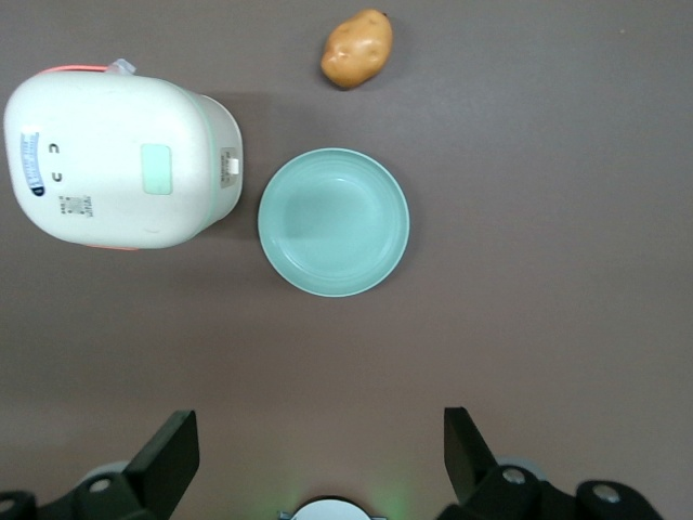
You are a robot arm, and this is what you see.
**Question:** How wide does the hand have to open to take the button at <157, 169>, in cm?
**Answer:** Around 2.6 cm.

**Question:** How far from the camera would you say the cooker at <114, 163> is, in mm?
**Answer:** Around 373 mm.

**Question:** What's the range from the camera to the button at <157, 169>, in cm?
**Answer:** Around 37.4 cm.

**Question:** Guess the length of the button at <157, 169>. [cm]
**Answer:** Around 4.4 cm.

